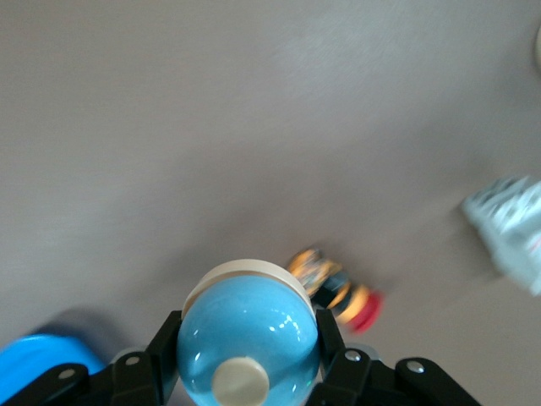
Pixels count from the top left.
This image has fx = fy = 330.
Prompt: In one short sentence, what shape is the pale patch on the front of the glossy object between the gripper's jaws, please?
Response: The pale patch is round.

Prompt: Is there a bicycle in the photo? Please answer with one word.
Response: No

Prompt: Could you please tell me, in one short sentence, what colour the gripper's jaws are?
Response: The gripper's jaws are black.

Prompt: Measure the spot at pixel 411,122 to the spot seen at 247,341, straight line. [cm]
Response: ~21.8 centimeters

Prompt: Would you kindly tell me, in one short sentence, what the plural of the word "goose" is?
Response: The plural of "goose" is "geese".

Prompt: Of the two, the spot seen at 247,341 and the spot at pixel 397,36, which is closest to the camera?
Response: the spot seen at 247,341

